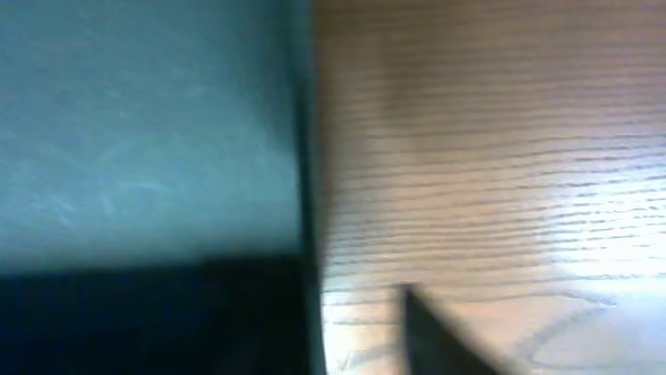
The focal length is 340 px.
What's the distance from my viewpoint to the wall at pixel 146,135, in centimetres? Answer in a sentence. Seen from the camera, the wall at pixel 146,135 lies at a depth of 12.0 cm.
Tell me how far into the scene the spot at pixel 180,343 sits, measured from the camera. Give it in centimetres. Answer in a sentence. The camera is separated from the spot at pixel 180,343 by 15.6 cm.
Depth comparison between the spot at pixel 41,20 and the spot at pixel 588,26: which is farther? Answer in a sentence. Of the pair the spot at pixel 41,20 and the spot at pixel 588,26, the one farther out is the spot at pixel 588,26.
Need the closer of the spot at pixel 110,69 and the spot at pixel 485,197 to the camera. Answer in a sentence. Of the two, the spot at pixel 110,69 and the spot at pixel 485,197, the one nearest the camera is the spot at pixel 110,69.
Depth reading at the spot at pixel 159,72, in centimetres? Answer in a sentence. The range from the camera to the spot at pixel 159,72 is 11.2 cm.
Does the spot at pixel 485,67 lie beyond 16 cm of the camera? No
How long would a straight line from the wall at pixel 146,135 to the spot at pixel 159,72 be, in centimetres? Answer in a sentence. From the wall at pixel 146,135 to the spot at pixel 159,72 it is 2.3 cm.
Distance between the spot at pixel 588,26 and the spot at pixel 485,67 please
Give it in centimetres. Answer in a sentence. The real-world distance between the spot at pixel 588,26 and the spot at pixel 485,67 is approximately 4.0 cm.
